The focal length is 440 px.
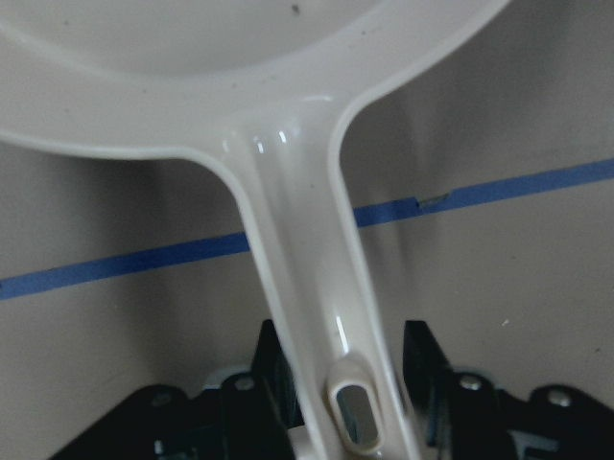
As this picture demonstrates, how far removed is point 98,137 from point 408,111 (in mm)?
124

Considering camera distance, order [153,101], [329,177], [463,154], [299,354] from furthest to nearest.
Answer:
[463,154] → [153,101] → [329,177] → [299,354]

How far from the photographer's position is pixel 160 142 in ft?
0.564

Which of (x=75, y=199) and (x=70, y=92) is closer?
(x=70, y=92)

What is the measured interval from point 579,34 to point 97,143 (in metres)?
0.199

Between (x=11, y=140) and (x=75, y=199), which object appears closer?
(x=11, y=140)

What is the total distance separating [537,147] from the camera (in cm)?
20.0

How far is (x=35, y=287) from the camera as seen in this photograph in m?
0.196

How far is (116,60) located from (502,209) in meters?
0.177

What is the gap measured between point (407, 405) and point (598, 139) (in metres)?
0.151

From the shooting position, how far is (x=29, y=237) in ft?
0.614

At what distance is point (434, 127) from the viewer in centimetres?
19.2

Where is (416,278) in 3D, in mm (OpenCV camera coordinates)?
(51, 24, 216)

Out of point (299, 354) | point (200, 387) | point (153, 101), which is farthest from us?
point (200, 387)

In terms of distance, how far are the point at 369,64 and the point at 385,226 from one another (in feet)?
0.255

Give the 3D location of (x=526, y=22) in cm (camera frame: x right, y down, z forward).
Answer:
(8.8, -8.5, 18.1)

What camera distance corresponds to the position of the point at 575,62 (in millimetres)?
189

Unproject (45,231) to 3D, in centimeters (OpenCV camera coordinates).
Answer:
(-11.2, 0.1, 18.7)

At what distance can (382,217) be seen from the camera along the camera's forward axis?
0.203m

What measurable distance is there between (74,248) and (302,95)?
12.0 centimetres

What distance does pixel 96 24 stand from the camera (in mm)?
163

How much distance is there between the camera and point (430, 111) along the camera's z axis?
0.189 m

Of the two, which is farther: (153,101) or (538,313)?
(538,313)
